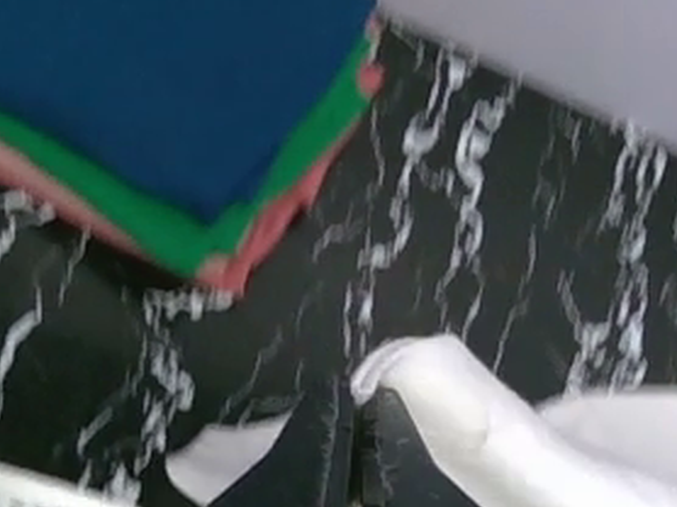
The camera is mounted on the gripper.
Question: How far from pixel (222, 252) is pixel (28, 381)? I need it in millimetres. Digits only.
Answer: 130

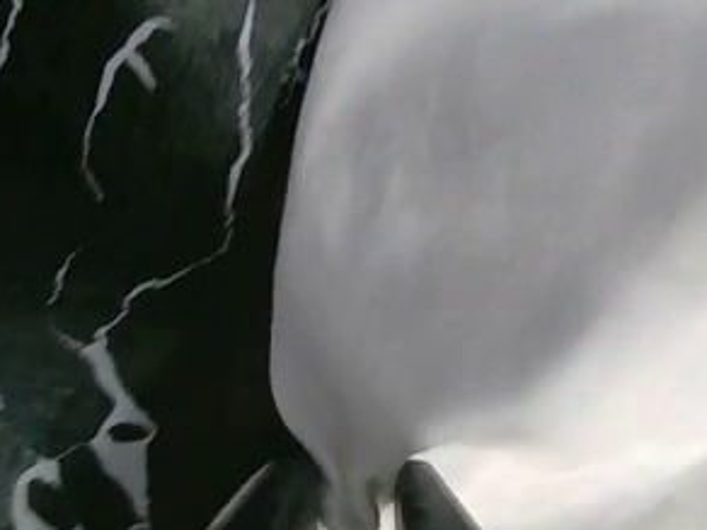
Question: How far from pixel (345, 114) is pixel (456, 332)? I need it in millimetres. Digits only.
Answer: 44

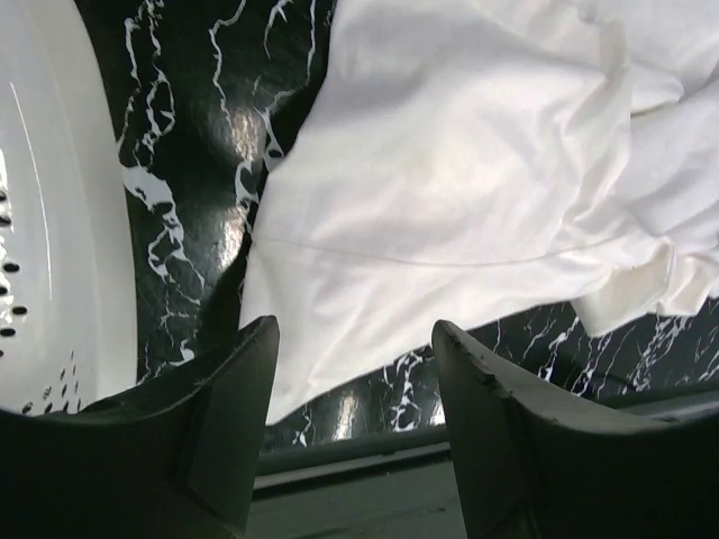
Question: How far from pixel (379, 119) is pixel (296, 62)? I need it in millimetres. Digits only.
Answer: 51

